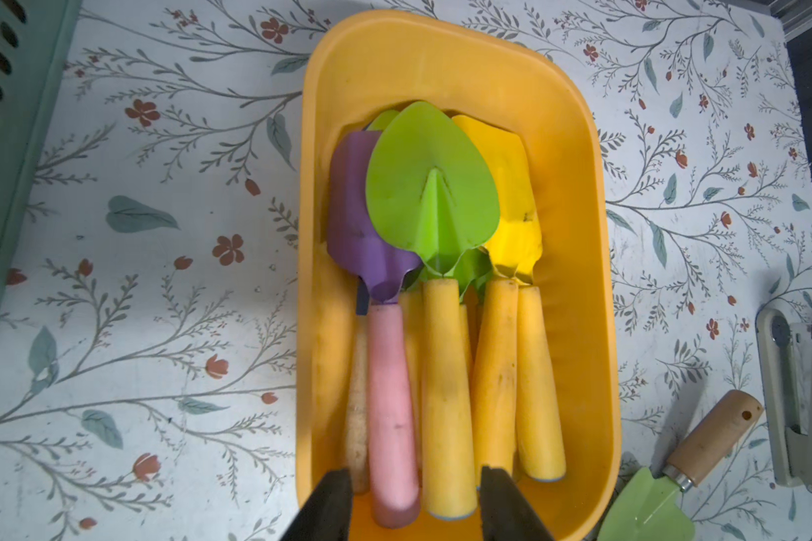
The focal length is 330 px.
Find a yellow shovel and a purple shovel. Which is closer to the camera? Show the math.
Yellow shovel: pixel (506, 179), depth: about 19.5 cm
Purple shovel: pixel (356, 215), depth: about 17.3 cm
Comparison: 17.3 < 19.5
Closer: purple shovel
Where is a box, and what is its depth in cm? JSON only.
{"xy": [582, 319], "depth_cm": 19.3}
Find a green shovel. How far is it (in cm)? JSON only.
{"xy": [429, 179], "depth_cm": 17.0}
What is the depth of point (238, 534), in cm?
17.4
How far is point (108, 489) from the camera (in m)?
0.159
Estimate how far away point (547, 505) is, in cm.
17.7
